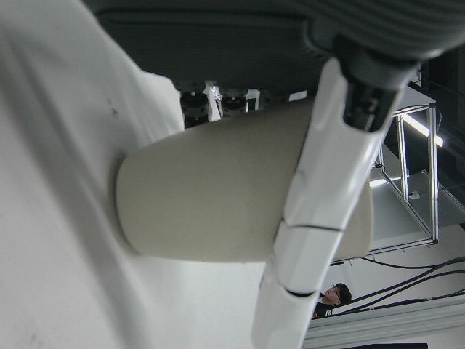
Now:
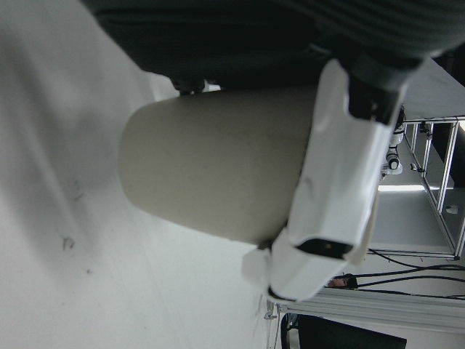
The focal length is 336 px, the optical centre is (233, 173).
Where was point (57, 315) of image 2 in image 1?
out of view
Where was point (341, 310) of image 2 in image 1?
[361, 336]
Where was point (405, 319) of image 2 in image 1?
[429, 328]
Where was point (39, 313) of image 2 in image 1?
out of view
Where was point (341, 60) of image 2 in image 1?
on the gripper
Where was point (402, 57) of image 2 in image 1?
on the gripper
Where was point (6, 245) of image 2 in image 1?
out of view
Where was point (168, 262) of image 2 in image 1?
out of view
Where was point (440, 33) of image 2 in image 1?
on the gripper
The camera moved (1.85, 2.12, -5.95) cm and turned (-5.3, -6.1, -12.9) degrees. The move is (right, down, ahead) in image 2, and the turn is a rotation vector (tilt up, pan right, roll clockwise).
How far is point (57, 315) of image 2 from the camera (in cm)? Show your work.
Same point in image 1: out of view, so can't triangulate
Depth ≈ 15.9 cm
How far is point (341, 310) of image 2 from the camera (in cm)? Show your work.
Same point in image 1: (361, 336)
Lens distortion: small
Corrected for the turn = (361, 336) rotated by (5.3, 6.1, 12.9) degrees = (360, 333)
Shift in y = 333 - 310 = 23 px
Pixels from centre = 333 - 173 = 160 px
Depth = (focal length * move down - pixels from centre * move ahead) / shift = (336 * 2.12 - 160 * (-5.95)) / 23 = (712.32 - (-952)) / 23 = 1664.32 / 23 = 72.4 cm
